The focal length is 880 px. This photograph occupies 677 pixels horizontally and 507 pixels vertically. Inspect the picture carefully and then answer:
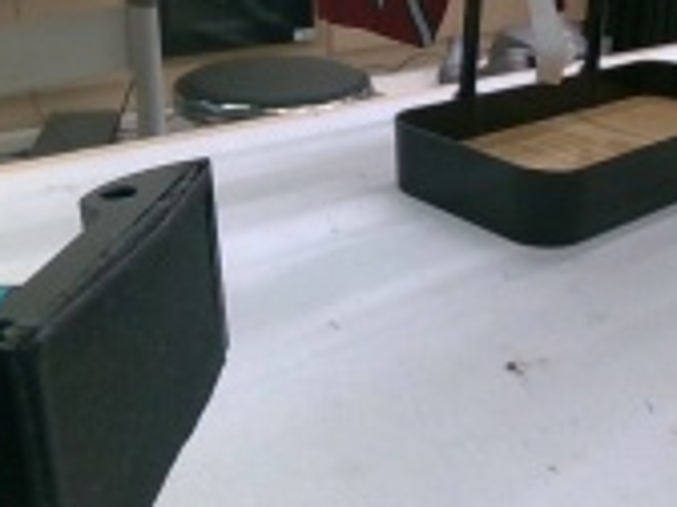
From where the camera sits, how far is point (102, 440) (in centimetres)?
8.0

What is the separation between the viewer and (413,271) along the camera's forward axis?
0.996 feet

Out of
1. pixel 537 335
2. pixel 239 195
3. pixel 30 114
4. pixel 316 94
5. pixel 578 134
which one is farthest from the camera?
pixel 30 114

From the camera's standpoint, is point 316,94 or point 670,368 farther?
point 316,94

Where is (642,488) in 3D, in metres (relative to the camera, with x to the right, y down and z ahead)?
(0.070, 0.054, 0.199)

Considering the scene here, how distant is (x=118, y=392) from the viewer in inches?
3.22

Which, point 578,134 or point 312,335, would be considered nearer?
point 312,335

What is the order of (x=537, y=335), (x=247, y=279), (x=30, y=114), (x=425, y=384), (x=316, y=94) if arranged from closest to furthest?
1. (x=425, y=384)
2. (x=537, y=335)
3. (x=247, y=279)
4. (x=316, y=94)
5. (x=30, y=114)

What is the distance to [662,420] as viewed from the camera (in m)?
0.220

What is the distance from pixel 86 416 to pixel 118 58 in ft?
6.795

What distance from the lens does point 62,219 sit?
1.158 ft

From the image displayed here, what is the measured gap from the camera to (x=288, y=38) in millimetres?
3019

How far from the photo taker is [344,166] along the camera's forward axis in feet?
1.314

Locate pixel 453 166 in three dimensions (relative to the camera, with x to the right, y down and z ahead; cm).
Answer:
(4.5, -3.4, 33.6)

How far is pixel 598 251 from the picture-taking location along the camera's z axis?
1.030 feet

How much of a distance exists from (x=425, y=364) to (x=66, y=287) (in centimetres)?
18.3

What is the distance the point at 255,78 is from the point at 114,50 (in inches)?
27.92

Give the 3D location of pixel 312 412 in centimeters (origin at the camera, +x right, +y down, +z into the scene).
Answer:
(-0.5, 4.0, 23.3)

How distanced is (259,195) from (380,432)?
0.169m

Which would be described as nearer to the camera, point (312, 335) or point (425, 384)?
point (425, 384)

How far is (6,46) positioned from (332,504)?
72.21 inches

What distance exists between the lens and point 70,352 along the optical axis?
0.074 meters
